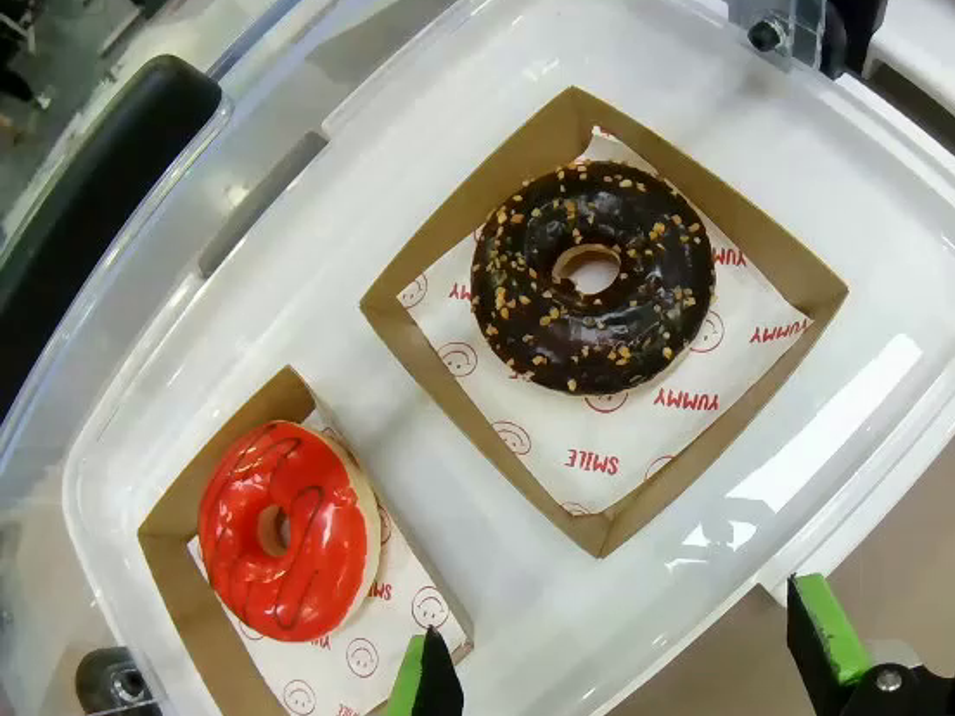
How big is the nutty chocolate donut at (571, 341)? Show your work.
True size: about 9.0 cm
Edge pixels: (471, 277), (713, 277)
Size in pixels = 713 - 471 = 242 px
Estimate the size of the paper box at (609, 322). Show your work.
True size: about 14.7 cm
Edge pixels: (459, 189), (736, 435)
Size in pixels = sqrt((736 - 459)^2 + (435 - 189)^2) = 370 px
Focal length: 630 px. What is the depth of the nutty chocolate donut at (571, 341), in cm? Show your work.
Distance = focal length * true size / size in pixels = 630 * 9.0 / 242 = 23.4 cm
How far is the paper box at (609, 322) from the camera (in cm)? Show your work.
Distance = focal length * true size / size in pixels = 630 * 14.7 / 370 = 25.0 cm
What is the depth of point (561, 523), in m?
0.23
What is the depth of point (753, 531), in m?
0.23
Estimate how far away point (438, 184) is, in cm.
27.8
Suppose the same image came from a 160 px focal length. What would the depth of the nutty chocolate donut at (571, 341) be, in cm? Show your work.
Distance = focal length * true size / size in pixels = 160 * 9.0 / 242 = 6.0 cm
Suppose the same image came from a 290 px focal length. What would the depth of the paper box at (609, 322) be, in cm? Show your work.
Distance = focal length * true size / size in pixels = 290 * 14.7 / 370 = 11.5 cm
